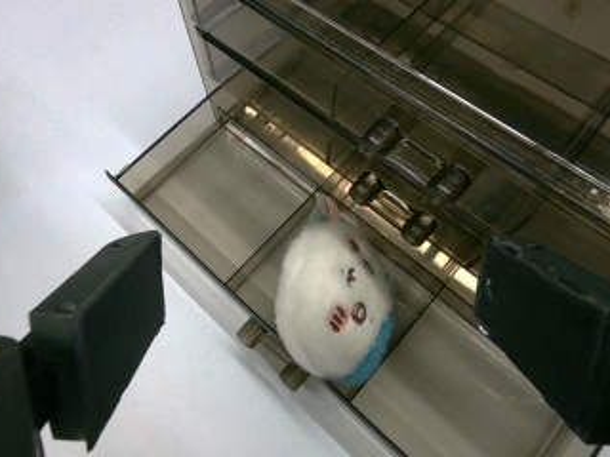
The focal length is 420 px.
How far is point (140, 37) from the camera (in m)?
0.269
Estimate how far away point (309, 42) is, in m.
0.127
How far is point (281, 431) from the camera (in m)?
0.176
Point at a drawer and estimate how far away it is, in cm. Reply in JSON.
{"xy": [212, 204], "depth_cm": 21.8}
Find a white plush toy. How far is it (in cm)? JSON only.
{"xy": [334, 301], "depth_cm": 14.7}
